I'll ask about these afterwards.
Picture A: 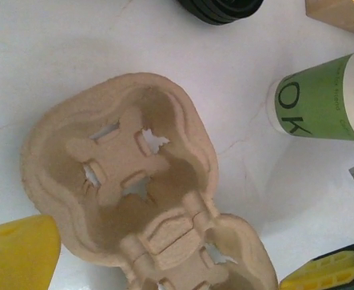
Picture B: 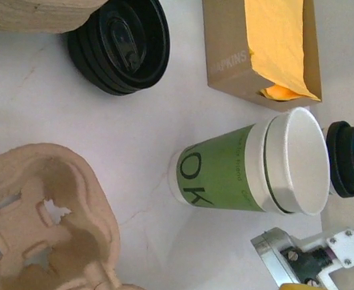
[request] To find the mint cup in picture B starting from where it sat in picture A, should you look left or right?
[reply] left
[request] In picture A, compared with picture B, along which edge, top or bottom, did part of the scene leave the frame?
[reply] top
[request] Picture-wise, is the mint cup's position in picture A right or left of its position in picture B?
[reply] right
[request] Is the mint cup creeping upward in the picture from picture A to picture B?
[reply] no
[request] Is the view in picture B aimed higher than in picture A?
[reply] yes
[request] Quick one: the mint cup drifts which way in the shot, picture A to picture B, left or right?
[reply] left
